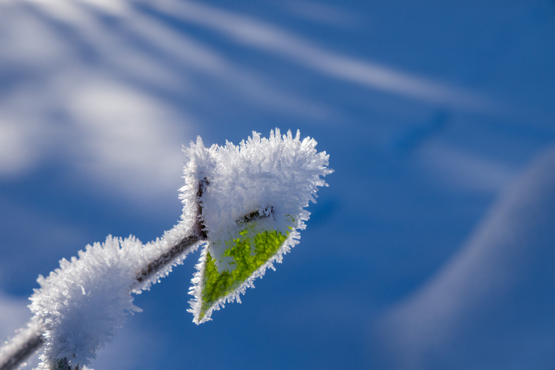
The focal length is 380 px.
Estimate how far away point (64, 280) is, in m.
0.05
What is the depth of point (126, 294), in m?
0.05
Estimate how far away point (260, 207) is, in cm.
5.0
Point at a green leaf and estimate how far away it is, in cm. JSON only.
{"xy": [243, 263], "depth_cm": 5.5}
